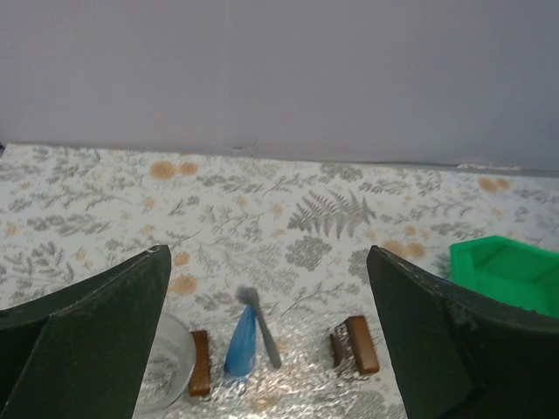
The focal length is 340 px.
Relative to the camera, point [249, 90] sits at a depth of 0.51 m.
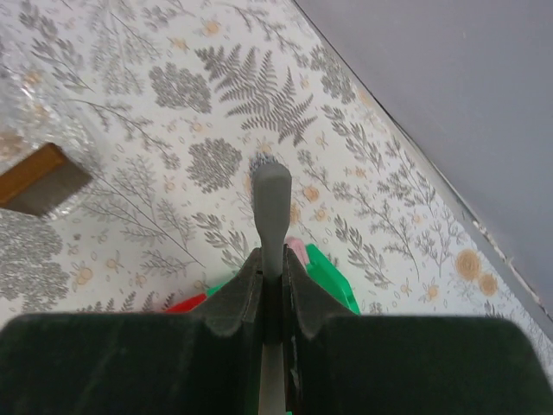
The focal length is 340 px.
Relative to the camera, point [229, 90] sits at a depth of 0.39 m.
